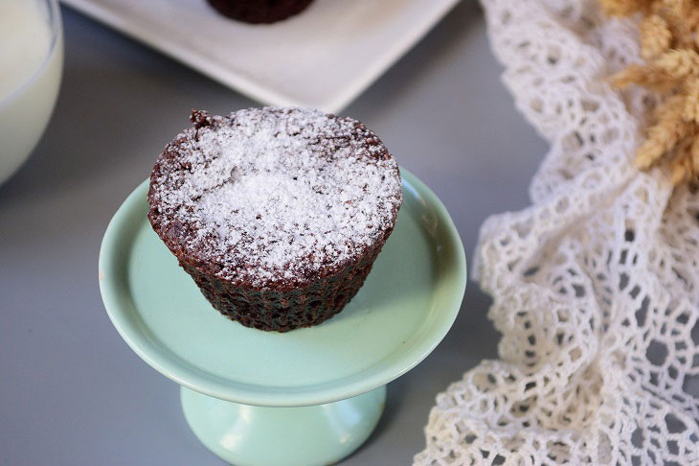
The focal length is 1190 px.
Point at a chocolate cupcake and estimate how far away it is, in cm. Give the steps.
Pixel: (275, 211)
Edges: (148, 201), (394, 221)
Apparent size = sqrt((394 - 148)**2 + (221 - 201)**2) = 247 px
Real size ~ 6.8 cm
Distance = focal length * real size / apparent size = 1190 * 6.8 / 247 = 32.8 cm
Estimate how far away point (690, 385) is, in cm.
38.1
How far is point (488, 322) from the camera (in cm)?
39.9
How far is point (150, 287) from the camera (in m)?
0.34
